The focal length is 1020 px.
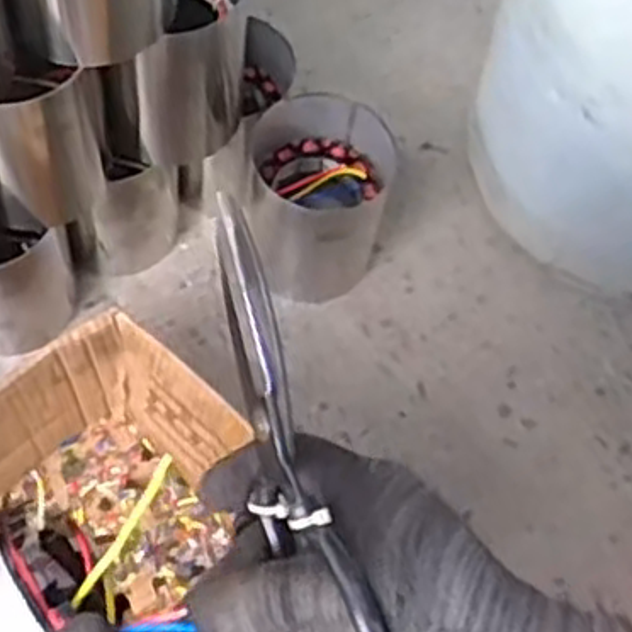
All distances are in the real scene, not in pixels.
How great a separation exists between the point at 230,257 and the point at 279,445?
0.231ft

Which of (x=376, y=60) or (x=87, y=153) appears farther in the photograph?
(x=376, y=60)

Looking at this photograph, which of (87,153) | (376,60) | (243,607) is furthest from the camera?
(376,60)

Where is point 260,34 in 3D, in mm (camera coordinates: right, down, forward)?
(-51, -263, 929)

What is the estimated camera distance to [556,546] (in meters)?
0.898

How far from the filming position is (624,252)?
91.0 cm

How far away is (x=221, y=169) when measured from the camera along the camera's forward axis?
3.143 ft

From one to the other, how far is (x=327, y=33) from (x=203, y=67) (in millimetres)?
410

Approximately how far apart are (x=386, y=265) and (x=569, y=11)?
1.115 ft

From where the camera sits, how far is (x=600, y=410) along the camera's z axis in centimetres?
95.2

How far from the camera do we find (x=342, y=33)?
1.123 m

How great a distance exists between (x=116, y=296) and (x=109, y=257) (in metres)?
0.037

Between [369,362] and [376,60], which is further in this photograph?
[376,60]

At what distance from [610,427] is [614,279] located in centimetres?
13.1

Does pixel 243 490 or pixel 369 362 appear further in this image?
pixel 369 362

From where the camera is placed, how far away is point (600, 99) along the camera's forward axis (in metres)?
0.757

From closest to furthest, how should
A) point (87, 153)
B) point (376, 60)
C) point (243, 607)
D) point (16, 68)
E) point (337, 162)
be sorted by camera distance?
point (243, 607)
point (16, 68)
point (87, 153)
point (337, 162)
point (376, 60)

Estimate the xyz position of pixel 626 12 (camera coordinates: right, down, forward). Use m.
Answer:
(0.207, -0.203, 0.679)

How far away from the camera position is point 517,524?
904mm

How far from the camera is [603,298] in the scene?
979 mm

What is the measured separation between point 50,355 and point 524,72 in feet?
1.423

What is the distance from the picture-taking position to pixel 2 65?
64.9 cm

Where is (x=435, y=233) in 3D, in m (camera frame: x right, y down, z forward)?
(0.118, -0.083, 1.022)
